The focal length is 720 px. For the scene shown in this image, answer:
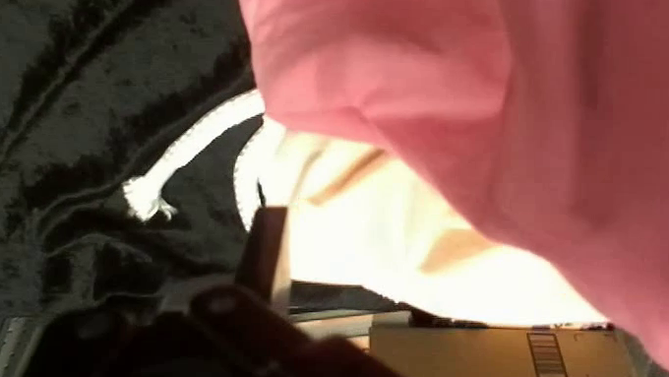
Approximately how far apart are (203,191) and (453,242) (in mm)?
210

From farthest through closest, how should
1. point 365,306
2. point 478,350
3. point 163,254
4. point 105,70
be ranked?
point 478,350, point 365,306, point 163,254, point 105,70

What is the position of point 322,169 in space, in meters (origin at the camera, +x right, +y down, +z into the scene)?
(-0.005, -0.008, 0.287)

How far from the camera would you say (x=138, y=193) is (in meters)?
0.428

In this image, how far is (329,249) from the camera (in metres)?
0.308

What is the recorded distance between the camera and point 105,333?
10.8 centimetres

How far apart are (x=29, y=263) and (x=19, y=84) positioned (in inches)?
5.28

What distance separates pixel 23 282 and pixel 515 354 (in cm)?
69.6

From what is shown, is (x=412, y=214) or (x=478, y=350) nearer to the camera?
(x=412, y=214)

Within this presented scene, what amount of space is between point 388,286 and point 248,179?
15.0 cm

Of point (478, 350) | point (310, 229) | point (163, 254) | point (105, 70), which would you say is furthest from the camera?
point (478, 350)

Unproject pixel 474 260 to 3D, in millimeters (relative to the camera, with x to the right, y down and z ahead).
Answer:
(52, 27, 270)

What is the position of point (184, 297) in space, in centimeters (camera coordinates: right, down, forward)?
(-9.2, 6.7, 45.2)

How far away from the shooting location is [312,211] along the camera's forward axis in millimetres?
295

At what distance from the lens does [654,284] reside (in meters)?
0.143

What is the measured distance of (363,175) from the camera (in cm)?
28.0

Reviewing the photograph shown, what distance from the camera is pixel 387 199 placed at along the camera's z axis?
27.9 centimetres

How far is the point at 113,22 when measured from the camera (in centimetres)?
37.3

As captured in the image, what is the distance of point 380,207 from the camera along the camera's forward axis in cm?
28.1

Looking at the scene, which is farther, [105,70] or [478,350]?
[478,350]

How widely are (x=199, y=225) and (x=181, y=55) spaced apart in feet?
0.384

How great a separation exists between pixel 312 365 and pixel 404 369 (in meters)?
0.908

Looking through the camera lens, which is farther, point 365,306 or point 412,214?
point 365,306
